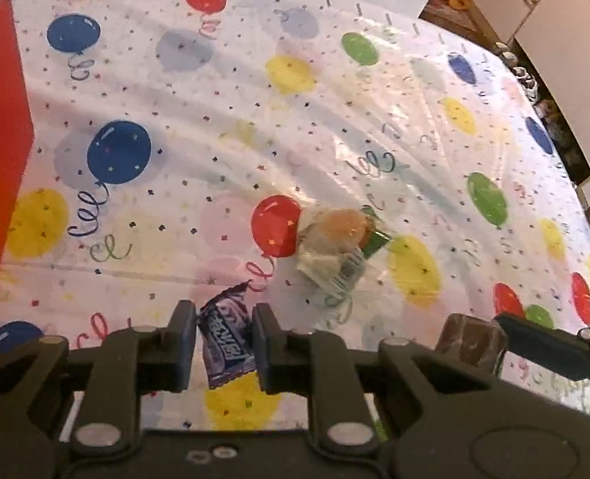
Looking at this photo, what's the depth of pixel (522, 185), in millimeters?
376 mm

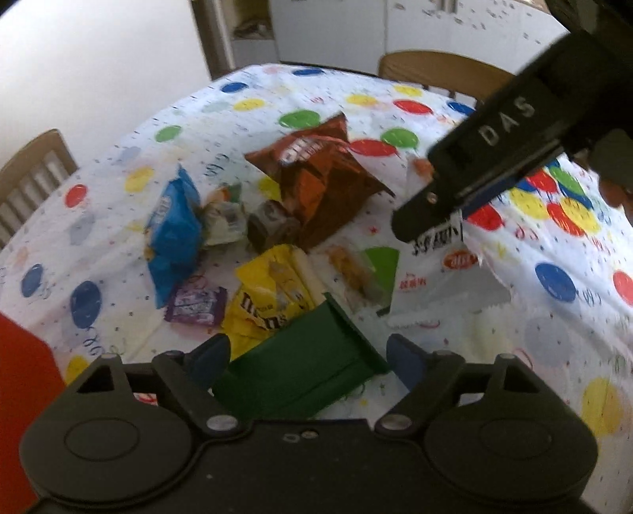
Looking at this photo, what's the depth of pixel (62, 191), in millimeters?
305 mm

